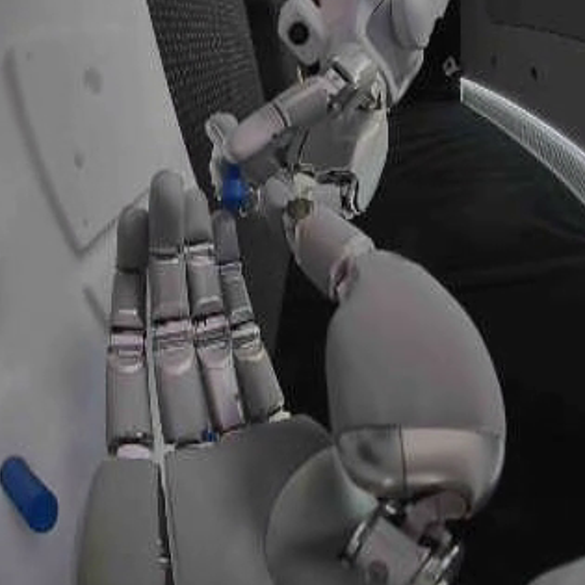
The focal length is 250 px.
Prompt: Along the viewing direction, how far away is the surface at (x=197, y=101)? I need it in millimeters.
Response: About 259 mm from the camera.

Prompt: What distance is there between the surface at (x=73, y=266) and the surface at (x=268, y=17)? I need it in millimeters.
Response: My estimate is 1355 mm.

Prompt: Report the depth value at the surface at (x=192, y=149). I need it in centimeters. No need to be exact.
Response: I'd estimate 25 cm.

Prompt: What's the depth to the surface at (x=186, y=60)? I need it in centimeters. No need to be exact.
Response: I'd estimate 23 cm.

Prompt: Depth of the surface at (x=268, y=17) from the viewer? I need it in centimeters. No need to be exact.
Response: It's about 93 cm away.

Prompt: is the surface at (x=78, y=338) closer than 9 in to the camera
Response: Yes

